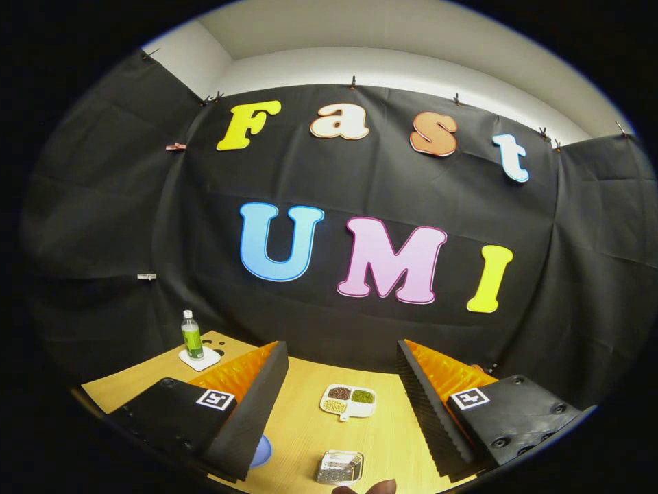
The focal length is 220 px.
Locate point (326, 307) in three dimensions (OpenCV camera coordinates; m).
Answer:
(-0.011, 0.254, 0.807)

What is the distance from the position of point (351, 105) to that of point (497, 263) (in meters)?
0.958

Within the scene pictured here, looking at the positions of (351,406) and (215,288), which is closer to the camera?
(351,406)

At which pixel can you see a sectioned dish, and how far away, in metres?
(348, 401), 0.515 metres

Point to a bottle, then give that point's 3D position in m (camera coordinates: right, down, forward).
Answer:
(191,336), at (-0.475, 0.337, 0.602)

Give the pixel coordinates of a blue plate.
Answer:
(261, 451)

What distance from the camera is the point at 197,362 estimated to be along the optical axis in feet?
1.955

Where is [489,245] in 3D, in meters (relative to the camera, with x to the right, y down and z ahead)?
(0.603, -0.011, 0.693)

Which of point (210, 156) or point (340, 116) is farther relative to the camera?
point (210, 156)

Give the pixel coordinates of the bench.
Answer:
(306, 425)

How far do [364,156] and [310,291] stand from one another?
2.005ft

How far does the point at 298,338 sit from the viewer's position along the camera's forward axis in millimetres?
831

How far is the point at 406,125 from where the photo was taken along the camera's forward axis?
29.21 inches

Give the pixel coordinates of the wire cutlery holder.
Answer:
(340,468)

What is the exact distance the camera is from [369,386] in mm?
618

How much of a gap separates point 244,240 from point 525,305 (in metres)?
1.231

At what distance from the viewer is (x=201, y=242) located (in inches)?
35.86

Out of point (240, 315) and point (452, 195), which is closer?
point (452, 195)

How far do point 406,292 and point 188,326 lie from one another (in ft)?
2.562

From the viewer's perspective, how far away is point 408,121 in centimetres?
74.0

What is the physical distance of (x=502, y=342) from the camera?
0.672 m

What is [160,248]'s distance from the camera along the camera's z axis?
2.943ft
